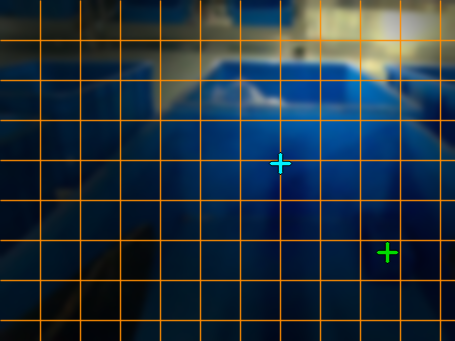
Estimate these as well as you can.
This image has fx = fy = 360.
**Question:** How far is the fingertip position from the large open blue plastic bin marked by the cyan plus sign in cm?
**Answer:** about 39.0 centimeters

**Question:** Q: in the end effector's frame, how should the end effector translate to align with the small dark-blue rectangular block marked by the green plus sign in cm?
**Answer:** 11.7 centimeters right, then 20.8 centimeters down

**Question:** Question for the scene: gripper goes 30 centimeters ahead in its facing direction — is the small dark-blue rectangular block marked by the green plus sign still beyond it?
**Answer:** no

